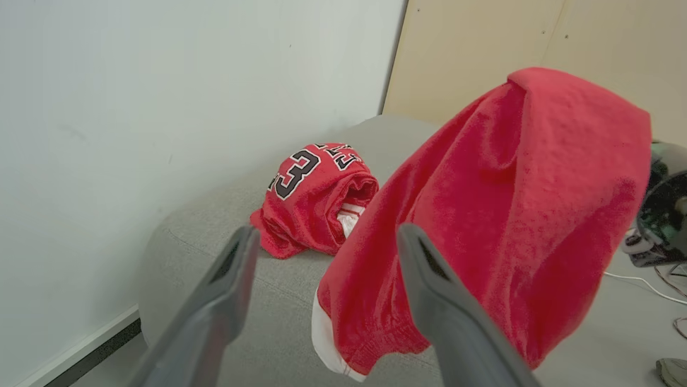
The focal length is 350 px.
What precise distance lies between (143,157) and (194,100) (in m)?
0.142

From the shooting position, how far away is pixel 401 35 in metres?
1.491

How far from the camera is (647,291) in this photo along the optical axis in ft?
3.827

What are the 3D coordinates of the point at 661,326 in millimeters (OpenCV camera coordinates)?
(930, 389, 1007)

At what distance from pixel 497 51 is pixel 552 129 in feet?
4.666

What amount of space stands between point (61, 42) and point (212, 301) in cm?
49.4

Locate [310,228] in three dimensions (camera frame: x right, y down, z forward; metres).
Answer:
(-0.042, 0.044, 0.437)

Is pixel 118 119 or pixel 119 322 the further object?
pixel 119 322

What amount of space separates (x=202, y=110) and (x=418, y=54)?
1112mm

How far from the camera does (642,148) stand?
17.3 centimetres

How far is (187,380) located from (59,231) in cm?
55.2

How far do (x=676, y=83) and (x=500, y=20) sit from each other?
646 millimetres

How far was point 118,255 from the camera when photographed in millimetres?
570

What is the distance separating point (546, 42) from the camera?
1.338m

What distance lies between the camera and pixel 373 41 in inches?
52.03

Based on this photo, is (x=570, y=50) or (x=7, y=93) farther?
(x=570, y=50)

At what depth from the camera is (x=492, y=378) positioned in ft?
0.206

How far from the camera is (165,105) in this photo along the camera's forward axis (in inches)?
22.36

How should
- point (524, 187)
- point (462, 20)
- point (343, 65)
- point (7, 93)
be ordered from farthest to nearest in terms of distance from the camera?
1. point (462, 20)
2. point (343, 65)
3. point (7, 93)
4. point (524, 187)

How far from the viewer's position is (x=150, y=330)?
509 millimetres

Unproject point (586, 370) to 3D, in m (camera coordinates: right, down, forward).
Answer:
(0.584, 0.425, 0.824)

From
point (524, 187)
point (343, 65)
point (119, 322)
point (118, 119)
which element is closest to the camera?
point (524, 187)

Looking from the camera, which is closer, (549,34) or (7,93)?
(7,93)
